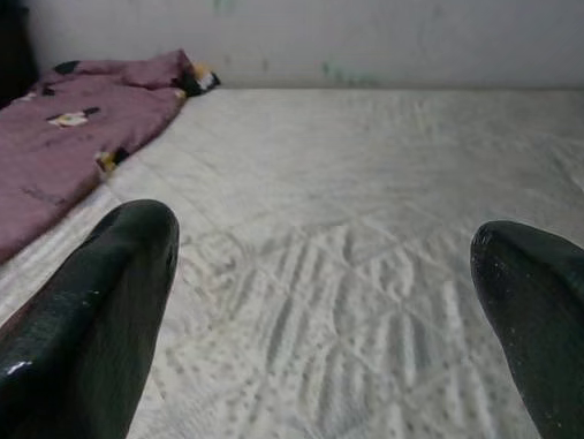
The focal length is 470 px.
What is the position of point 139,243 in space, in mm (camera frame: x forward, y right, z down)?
(81, -26, 4)

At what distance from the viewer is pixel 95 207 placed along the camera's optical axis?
2.746ft

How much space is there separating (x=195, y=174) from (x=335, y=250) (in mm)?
378

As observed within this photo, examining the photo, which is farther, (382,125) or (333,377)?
(382,125)

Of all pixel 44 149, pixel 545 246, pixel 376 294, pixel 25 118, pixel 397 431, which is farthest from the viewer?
pixel 25 118

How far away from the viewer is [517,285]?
84 millimetres

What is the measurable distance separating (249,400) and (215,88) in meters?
1.142

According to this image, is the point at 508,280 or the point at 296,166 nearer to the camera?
the point at 508,280

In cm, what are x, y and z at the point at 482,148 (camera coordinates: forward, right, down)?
(95.7, 39.3, -14.8)

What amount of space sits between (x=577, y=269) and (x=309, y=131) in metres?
1.034

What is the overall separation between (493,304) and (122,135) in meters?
1.071

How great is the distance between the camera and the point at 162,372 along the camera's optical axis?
50.7 cm

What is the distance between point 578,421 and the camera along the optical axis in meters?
0.068

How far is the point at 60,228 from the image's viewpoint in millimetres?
782

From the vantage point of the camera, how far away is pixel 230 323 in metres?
0.563

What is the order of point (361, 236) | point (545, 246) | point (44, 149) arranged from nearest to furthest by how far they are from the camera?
point (545, 246), point (361, 236), point (44, 149)

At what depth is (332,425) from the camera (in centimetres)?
44.1

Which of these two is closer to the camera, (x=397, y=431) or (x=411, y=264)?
(x=397, y=431)

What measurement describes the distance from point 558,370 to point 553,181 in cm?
86.7

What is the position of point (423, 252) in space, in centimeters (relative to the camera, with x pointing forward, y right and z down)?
(66.0, 18.5, 4.7)

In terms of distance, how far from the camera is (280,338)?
538 mm

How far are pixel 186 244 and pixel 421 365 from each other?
388mm

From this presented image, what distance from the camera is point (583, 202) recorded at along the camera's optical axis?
0.758 metres
